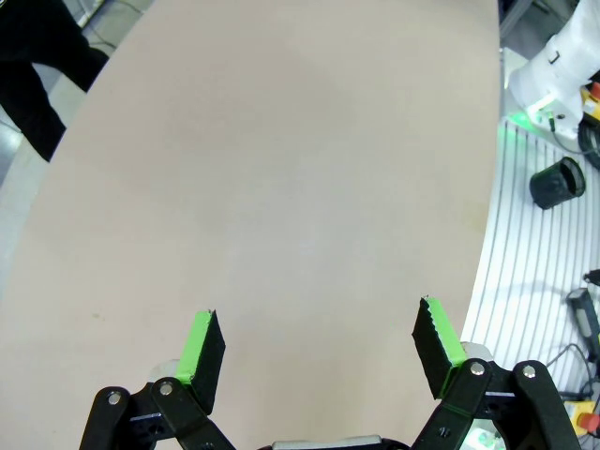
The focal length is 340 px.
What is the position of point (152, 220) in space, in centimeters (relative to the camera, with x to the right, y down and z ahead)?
(-18.1, -1.1, 39.1)

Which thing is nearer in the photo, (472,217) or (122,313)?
(122,313)

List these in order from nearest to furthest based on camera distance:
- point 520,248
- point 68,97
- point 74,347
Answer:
1. point 74,347
2. point 520,248
3. point 68,97

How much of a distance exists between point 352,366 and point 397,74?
40.6cm

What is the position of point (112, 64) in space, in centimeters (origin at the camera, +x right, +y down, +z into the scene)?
(-29.6, -26.3, 43.8)

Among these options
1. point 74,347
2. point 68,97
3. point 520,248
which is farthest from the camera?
point 68,97

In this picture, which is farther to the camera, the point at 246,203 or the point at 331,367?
the point at 246,203

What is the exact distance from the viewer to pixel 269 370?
0.363m

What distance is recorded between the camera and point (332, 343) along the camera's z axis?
37.3 centimetres

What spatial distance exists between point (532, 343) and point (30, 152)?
200.7 cm

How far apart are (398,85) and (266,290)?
339mm

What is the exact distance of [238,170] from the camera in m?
0.410

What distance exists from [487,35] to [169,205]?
2.037 ft

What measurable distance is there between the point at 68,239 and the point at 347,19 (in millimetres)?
530

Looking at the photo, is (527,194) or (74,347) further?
(527,194)

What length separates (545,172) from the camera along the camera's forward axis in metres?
0.557

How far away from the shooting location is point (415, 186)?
1.372 ft

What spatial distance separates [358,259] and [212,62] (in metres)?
0.344

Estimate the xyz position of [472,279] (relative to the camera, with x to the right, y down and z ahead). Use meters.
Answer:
(0.222, 0.064, 0.398)

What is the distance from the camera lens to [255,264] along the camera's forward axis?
1.270 ft

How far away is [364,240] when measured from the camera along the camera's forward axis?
400mm

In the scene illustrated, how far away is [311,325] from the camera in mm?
376

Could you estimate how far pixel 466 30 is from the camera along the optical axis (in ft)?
1.615
